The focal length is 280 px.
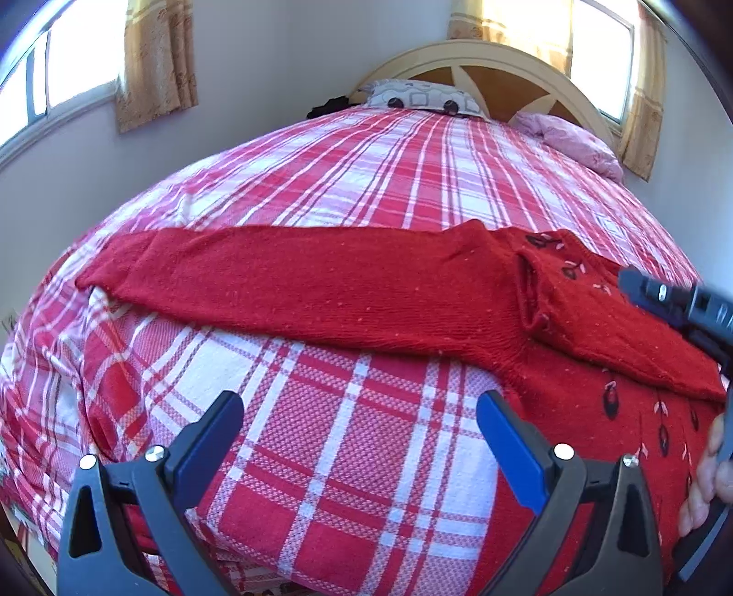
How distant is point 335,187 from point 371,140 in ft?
0.851

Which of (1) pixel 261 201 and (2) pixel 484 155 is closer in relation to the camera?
(1) pixel 261 201

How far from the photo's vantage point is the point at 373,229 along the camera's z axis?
228 millimetres

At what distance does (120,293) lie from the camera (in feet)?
0.513

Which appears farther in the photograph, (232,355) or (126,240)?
(126,240)

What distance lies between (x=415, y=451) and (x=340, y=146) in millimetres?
466

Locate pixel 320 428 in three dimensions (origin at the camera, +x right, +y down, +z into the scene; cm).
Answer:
(-1.8, 5.4, 12.2)

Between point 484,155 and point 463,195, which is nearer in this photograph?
point 463,195

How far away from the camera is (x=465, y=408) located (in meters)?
0.129

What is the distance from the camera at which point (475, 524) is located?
3.53 inches

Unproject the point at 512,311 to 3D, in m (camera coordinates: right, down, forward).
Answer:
(0.102, -0.001, 0.168)

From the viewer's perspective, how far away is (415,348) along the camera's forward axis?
147 millimetres

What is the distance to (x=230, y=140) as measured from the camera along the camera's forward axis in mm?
1106

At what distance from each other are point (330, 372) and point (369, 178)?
267 millimetres

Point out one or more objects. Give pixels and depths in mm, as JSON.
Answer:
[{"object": "plaid bed", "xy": [367, 184], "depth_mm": 307}]

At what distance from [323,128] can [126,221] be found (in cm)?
47.1

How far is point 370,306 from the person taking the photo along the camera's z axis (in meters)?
0.166

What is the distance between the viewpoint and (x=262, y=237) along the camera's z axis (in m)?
0.212
